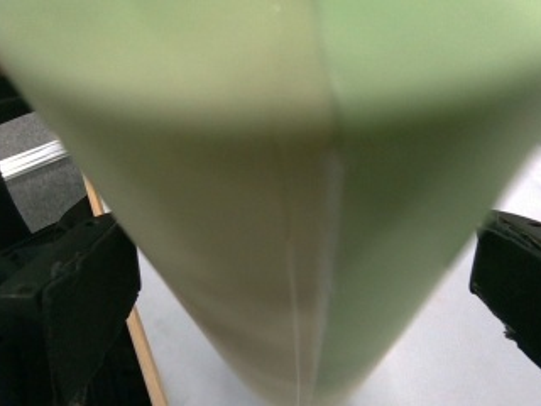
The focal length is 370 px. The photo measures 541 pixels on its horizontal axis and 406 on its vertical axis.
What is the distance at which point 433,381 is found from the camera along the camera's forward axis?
0.577ft

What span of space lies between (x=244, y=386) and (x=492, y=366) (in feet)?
0.399

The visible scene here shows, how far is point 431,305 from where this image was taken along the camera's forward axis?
19.7 centimetres

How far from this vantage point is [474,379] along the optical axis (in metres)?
0.175

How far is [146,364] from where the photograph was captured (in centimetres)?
18.7

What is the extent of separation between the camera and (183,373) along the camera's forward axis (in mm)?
188

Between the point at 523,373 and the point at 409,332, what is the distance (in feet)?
0.174

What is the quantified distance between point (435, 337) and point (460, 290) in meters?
0.032

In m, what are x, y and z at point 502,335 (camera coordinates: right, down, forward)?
(0.118, 0.067, 0.185)

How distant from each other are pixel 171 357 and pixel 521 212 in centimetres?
22.2

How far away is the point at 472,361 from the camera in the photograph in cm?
17.9

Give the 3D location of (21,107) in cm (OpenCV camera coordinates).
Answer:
(-24.4, -9.4, 35.8)

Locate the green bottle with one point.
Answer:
(295, 185)

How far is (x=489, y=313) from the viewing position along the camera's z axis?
191 mm

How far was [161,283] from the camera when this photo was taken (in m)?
0.217
